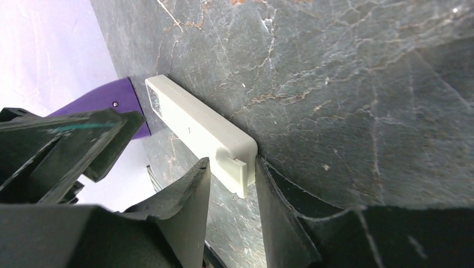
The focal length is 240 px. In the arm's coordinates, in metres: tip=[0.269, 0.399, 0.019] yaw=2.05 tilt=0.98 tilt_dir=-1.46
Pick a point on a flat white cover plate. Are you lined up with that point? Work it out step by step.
Flat white cover plate: at (234, 173)
Spot straight below the gripper: (233, 162)
Gap right in the picture ≈ 0.007 m
Gap up in the picture ≈ -0.002 m
Picture right, in the arm's axes = (cos(yaw), sin(yaw)) = (cos(2.05), sin(2.05)) = (-0.461, 0.887)
Picture up, in the arm's axes = (-sin(yaw), cos(yaw)) = (-0.887, -0.461)
Move = gap right × picture right + gap up × picture up = 0.007 × (-0.461, 0.887) + (-0.002) × (-0.887, -0.461) = (-0.001, 0.007) m
Goal = tip + move = (0.269, 0.399) + (-0.001, 0.007) = (0.268, 0.406) m
Length of the move = √((-0.001)² + 0.007²) = 0.007 m
Lined up (within 0.02 m)? 0.007 < 0.02, so yes
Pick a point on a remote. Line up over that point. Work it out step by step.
Remote: at (190, 120)
Spot straight below the gripper: (233, 162)
Gap right in the picture ≈ -0.049 m
Gap up in the picture ≈ 0.007 m
Picture right, in the arm's axes = (cos(yaw), sin(yaw)) = (cos(2.05), sin(2.05)) = (-0.461, 0.887)
Picture up, in the arm's axes = (-sin(yaw), cos(yaw)) = (-0.887, -0.461)
Move = gap right × picture right + gap up × picture up = -0.049 × (-0.461, 0.887) + 0.007 × (-0.887, -0.461) = (0.016, -0.047) m
Goal = tip + move = (0.269, 0.399) + (0.016, -0.047) = (0.285, 0.352) m
Length of the move = √(0.016² + (-0.047)²) = 0.050 m
Already lined up (within 0.02 m)? 0.050 ≥ 0.02, so no
